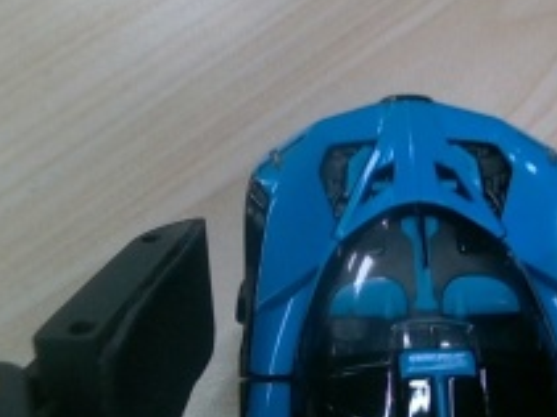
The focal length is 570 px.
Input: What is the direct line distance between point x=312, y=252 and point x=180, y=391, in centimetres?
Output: ~2.8 centimetres
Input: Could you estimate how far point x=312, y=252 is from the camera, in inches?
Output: ~3.5 inches
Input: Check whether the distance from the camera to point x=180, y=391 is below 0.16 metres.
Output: yep
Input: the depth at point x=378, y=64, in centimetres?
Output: ~15.1 centimetres
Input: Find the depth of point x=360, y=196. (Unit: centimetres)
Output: ~9.1 centimetres
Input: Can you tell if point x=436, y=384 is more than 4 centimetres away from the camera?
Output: yep
